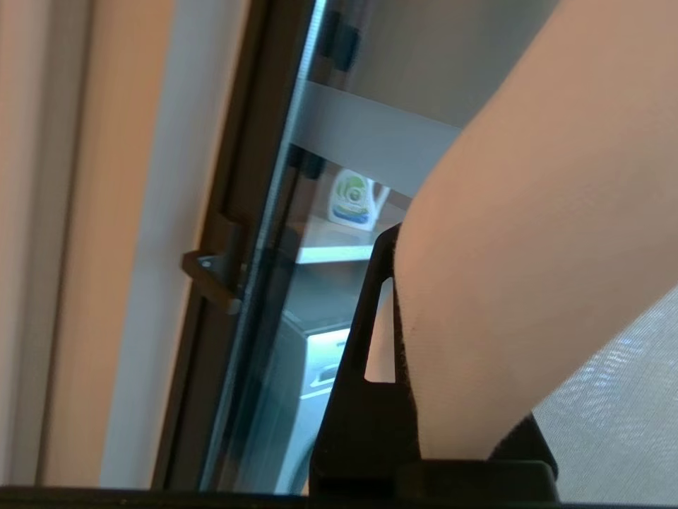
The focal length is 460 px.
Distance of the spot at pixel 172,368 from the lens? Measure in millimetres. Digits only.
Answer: 704
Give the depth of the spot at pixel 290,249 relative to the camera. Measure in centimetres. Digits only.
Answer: 58.7
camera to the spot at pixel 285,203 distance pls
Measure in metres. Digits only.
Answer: 0.561
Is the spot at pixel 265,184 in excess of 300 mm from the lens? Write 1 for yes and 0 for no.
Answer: 1
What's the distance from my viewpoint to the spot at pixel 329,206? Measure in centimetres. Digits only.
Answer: 55.6
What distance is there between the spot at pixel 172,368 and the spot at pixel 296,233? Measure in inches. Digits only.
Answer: 12.0
